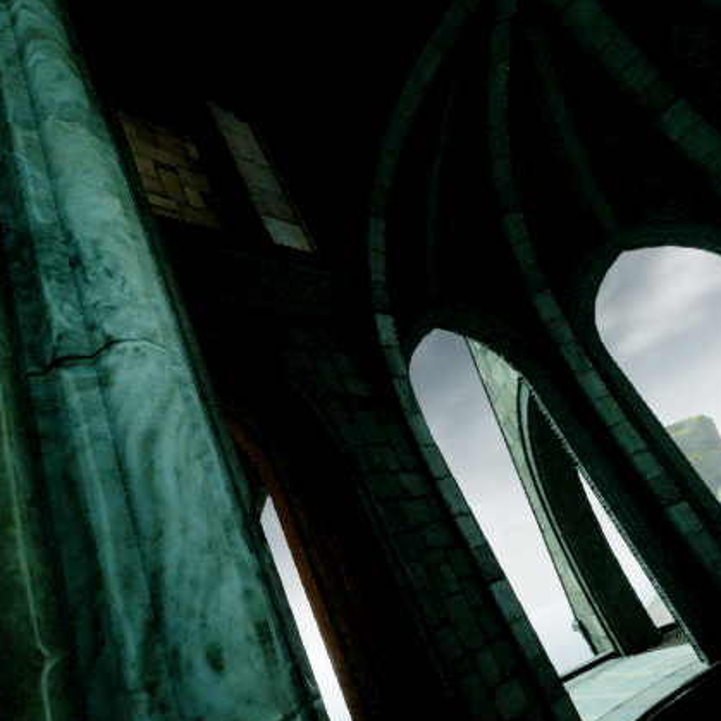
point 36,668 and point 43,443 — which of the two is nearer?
point 36,668

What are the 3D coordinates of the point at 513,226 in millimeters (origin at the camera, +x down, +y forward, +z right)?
(-2032, 8747, 2308)

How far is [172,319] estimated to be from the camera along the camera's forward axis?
4.09 feet

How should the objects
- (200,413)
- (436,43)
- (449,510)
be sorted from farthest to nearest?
(436,43)
(449,510)
(200,413)

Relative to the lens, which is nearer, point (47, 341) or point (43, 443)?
point (43, 443)

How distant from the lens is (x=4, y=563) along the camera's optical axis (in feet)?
2.18

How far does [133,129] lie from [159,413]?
284 inches

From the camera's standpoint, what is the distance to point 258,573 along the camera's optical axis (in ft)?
3.25

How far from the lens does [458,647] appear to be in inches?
202

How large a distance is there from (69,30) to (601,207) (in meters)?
9.13

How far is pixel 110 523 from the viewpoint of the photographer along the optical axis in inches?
29.6

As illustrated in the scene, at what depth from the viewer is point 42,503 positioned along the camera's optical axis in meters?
0.78

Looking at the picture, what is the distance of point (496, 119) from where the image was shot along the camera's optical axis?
8.10 meters

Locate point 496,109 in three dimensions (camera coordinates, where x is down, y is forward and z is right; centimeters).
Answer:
(-347, 800, 186)

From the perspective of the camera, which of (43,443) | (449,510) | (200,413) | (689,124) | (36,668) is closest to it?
(36,668)

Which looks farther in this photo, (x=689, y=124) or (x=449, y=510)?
(x=689, y=124)

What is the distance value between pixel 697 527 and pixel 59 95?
8.52 meters

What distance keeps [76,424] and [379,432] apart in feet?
18.5

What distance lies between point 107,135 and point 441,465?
5852 millimetres

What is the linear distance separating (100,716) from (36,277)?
28.3 inches

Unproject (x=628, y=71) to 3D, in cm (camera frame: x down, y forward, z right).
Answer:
(-392, 802, 362)

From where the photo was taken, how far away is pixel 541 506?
10943 mm

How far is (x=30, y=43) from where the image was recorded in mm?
1268
